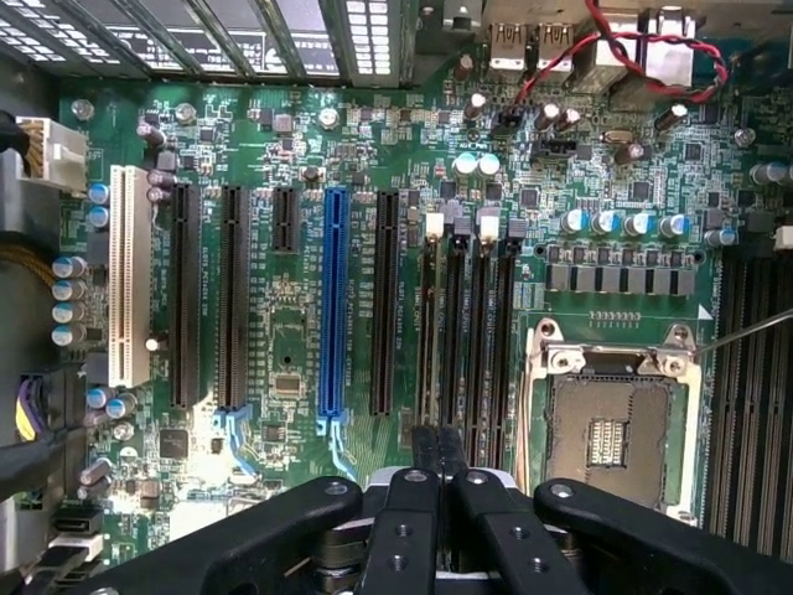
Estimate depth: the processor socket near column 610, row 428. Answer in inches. Around 7.9 inches.
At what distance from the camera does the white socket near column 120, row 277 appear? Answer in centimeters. Roughly 18.5 centimeters from the viewpoint.
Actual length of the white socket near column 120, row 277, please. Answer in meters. About 0.084 meters.
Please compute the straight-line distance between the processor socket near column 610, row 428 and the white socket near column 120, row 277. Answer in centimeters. Around 20.5 centimeters, point to point.
